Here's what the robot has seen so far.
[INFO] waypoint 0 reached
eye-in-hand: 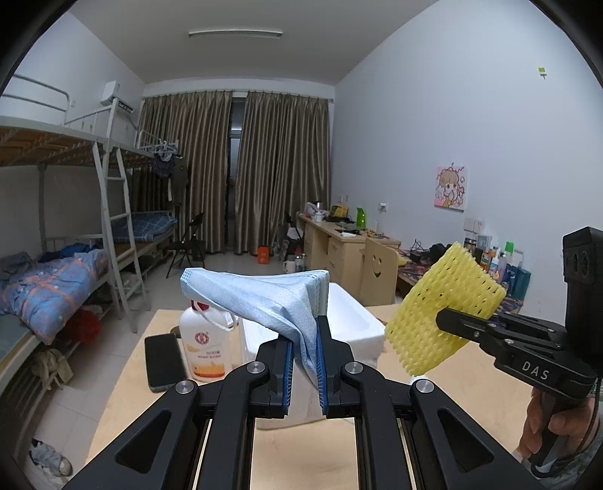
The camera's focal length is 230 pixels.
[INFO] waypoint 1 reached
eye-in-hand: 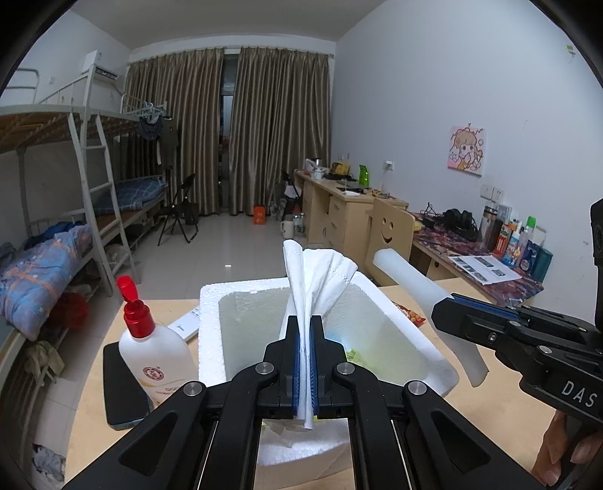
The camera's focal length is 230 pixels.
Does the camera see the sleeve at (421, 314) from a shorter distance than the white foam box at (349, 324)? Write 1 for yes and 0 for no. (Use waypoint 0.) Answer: 1
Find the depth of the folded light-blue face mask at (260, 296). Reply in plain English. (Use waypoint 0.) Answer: Its depth is about 4.0 in.
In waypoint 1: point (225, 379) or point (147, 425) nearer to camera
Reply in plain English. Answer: Point (147, 425) is closest.
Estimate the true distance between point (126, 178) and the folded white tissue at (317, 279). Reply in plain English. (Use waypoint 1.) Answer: Best guess: 156.4 in.
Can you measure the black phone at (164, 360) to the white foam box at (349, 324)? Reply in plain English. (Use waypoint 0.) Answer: Around 13.7 in.
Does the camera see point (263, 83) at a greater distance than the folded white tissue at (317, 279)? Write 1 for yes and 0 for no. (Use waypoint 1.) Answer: 1
